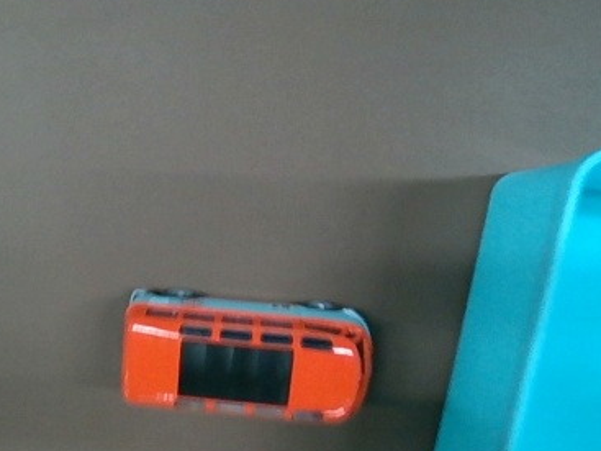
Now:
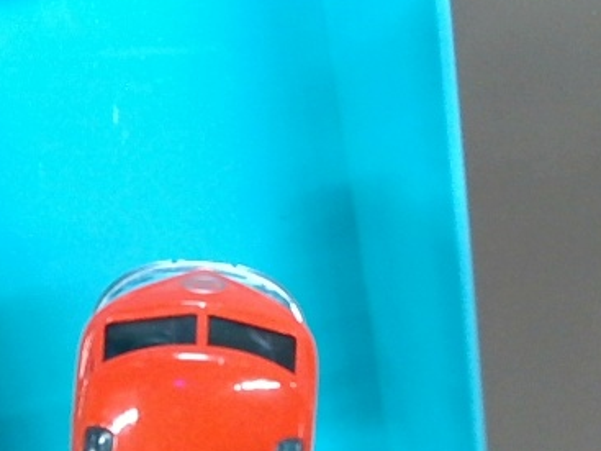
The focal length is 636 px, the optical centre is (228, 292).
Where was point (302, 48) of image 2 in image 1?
out of view
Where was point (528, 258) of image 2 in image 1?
out of view
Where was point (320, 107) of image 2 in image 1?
out of view
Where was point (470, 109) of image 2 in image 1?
out of view
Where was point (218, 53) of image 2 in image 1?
out of view
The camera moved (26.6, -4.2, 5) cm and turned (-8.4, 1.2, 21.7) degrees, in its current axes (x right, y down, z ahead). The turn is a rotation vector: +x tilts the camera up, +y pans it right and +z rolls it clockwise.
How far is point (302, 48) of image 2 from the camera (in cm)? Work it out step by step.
In image 1: out of view, so can't triangulate
Depth by eye ≈ 27.3 cm
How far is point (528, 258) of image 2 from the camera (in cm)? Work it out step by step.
In image 1: out of view, so can't triangulate
Depth by eye ≈ 31.5 cm
